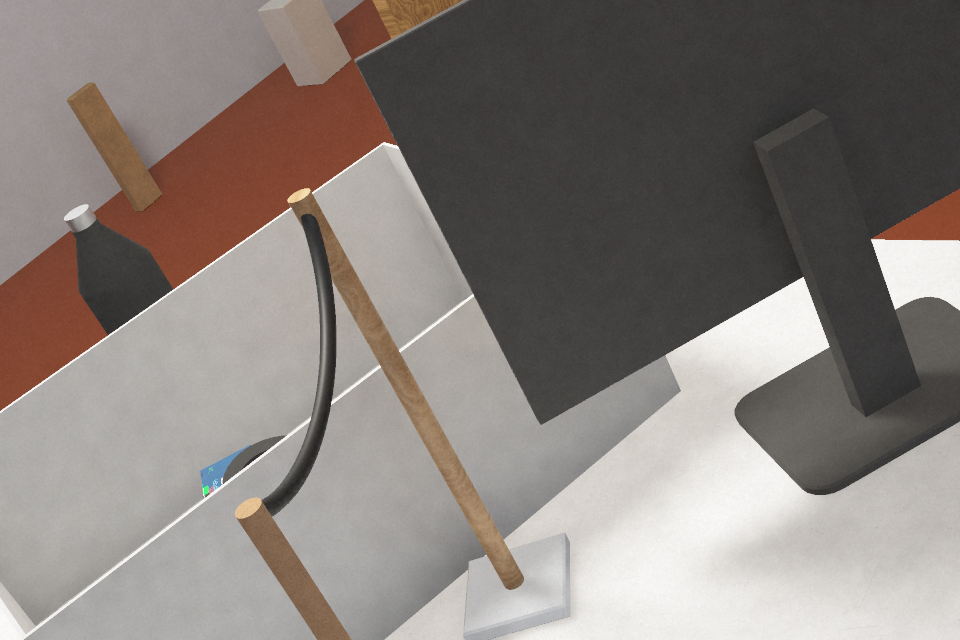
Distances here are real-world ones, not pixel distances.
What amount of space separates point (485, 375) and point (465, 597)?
196 millimetres

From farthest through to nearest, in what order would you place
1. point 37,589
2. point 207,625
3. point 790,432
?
point 37,589, point 790,432, point 207,625

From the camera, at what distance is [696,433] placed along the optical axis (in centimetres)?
136.8

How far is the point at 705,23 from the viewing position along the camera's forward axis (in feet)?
3.661

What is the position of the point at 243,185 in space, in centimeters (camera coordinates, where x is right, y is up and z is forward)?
(-65.7, 37.4, 416.2)

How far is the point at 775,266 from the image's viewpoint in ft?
3.995

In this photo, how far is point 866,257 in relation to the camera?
47.53 inches

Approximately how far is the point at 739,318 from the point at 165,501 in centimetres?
63.9

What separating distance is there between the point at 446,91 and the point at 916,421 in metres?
0.487

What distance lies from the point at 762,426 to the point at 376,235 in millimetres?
540

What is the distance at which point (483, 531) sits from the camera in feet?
4.068

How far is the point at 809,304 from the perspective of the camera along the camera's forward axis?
57.44 inches

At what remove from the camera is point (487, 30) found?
3.509 feet

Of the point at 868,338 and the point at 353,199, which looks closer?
the point at 868,338

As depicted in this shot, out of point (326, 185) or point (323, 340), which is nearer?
point (323, 340)

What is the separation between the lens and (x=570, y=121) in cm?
111.6

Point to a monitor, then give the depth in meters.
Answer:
[694,195], 1.170 meters

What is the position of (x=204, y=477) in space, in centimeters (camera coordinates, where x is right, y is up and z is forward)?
(-27.8, -15.9, 150.9)
